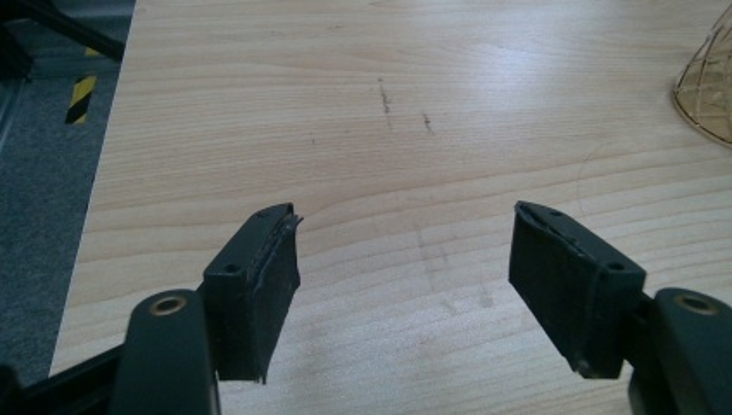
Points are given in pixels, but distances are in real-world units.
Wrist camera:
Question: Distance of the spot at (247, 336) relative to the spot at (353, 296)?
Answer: approx. 8.6 centimeters

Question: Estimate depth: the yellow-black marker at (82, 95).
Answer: approx. 95.2 centimeters

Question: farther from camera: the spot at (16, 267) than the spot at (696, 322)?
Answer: yes

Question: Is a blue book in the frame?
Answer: no

